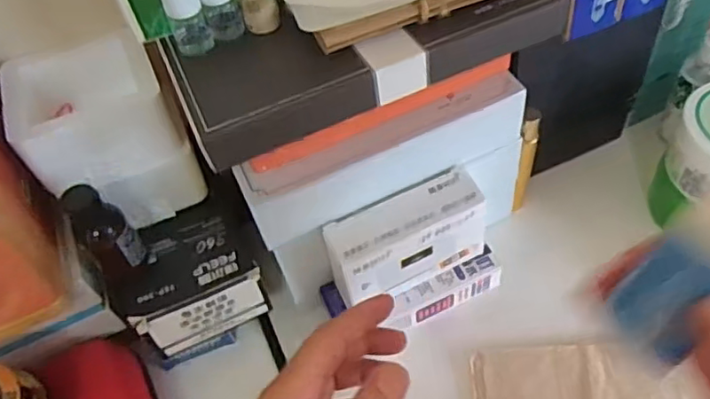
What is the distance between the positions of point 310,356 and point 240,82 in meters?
0.179

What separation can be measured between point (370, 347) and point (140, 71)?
22.1 centimetres

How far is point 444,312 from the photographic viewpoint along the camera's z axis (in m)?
0.474

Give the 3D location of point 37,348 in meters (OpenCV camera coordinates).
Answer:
(-0.209, 0.099, 0.423)

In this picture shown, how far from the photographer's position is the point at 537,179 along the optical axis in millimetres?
616

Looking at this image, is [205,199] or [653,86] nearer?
[205,199]

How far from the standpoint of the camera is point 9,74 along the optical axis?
1.317 ft

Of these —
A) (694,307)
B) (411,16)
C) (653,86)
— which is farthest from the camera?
(653,86)

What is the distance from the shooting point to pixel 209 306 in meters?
0.418

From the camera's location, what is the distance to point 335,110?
35.2cm

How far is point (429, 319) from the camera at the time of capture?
1.527ft

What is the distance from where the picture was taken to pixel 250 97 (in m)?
0.390

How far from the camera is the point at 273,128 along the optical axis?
34.0 centimetres

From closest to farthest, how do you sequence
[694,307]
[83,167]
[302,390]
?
[694,307] → [302,390] → [83,167]

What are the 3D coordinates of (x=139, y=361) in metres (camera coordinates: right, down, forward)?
(-0.151, 0.114, 0.444)

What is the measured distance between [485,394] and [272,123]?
245 mm

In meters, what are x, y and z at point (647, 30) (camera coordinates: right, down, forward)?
(0.228, -0.132, 0.447)

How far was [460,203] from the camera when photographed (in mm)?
410

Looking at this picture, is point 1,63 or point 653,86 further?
point 653,86

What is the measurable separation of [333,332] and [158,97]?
0.188m

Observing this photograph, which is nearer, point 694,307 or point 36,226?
point 694,307

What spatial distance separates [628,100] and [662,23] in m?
0.087

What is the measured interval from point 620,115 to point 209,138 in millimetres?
388
